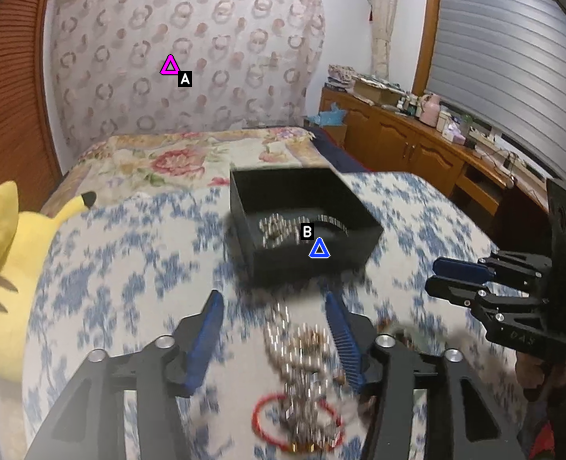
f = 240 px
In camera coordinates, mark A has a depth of 1.40 meters.
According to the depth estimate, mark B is 0.20 meters from the camera.
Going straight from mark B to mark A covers 1.97 meters.
